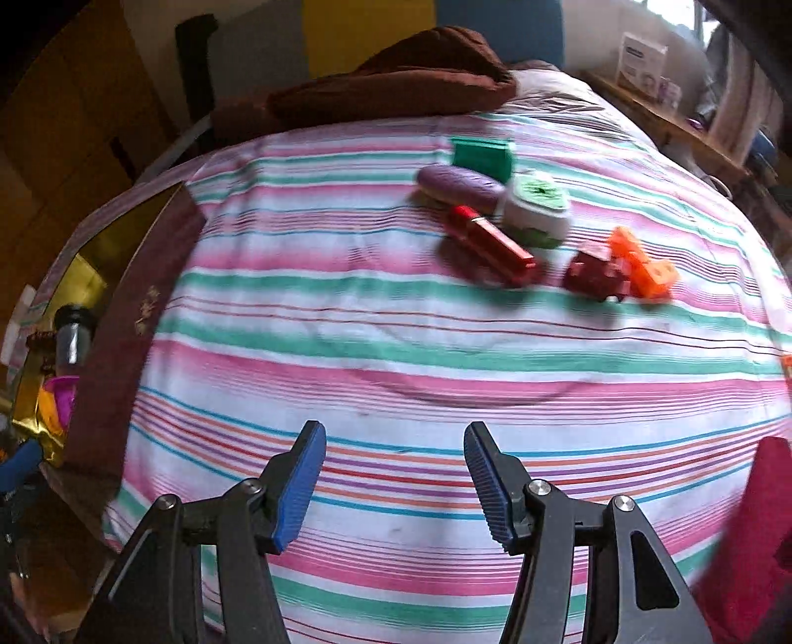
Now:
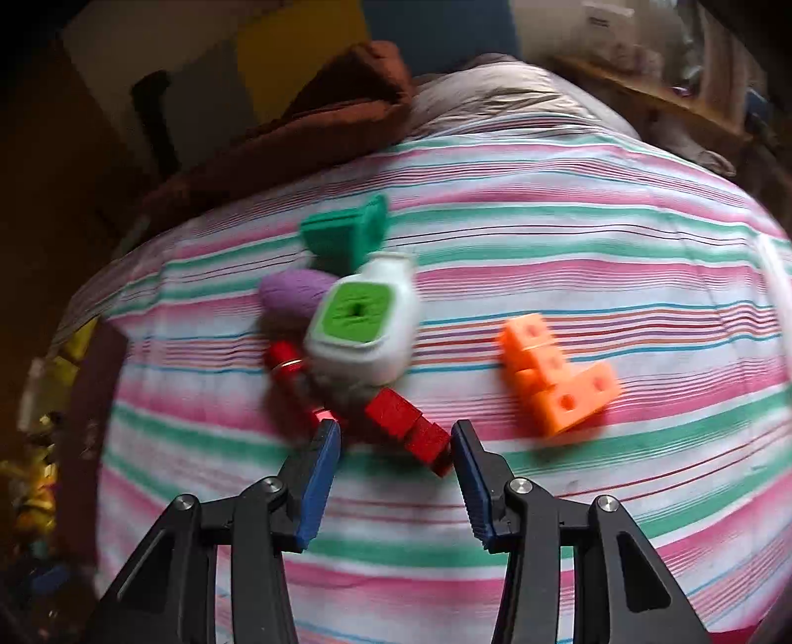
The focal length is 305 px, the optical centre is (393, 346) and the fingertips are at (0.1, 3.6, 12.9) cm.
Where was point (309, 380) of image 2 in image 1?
[502, 232]
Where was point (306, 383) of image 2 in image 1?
[501, 232]
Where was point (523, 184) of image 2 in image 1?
[592, 162]
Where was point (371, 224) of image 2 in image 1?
[511, 155]
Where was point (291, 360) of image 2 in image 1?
[482, 217]
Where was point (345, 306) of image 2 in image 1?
[532, 187]
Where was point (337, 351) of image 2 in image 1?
[539, 209]
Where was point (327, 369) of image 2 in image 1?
[524, 223]
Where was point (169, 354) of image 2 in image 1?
[284, 222]
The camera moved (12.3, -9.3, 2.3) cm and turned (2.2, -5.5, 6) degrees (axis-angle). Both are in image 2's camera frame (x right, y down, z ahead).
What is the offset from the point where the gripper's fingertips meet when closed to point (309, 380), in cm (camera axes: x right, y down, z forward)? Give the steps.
Match in image 1: (502, 232)
Lens distortion: small
Without the rotation = (502, 232) rotated by (-2.2, 5.5, -6) degrees = (522, 229)
Parallax in x = 522 - 309 = 213 px
Pixels from centre = 522 - 393 = 129 px
Depth = (focal length * move right - pixels from centre * move ahead) / parallax = (305 * 12.3 - 129 * 2.3) / 213 = (3751.5 - 296.7) / 213 = 3454.8 / 213 = 16.2 cm
Right of the camera ≈ -4.6 cm
Down from the camera ≈ 1.9 cm
From the fingertips = (right, down, depth) - fingertips = (-4.6, 1.9, 16.2) - (0.1, 3.6, 12.9) = (-4.7, -1.7, 3.3) cm
Would the fingertips close on that exact spot? no
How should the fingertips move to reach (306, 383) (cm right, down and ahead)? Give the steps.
Match in image 1: (501, 232)
Lens distortion: small
Without the rotation = (501, 232) rotated by (-2.2, 5.5, -6) degrees = (521, 229)
Parallax in x = 521 - 306 = 215 px
Pixels from centre = 521 - 393 = 128 px
Depth = (focal length * move right - pixels from centre * move ahead) / parallax = (305 * 12.3 - 128 * 2.3) / 215 = (3751.5 - 294.4) / 215 = 3457.1 / 215 = 16.1 cm
Right of the camera ≈ -4.8 cm
Down from the camera ≈ 2.0 cm
From the fingertips = (right, down, depth) - fingertips = (-4.8, 2.0, 16.1) - (0.1, 3.6, 12.9) = (-4.9, -1.6, 3.2) cm
Would the fingertips close on that exact spot? no
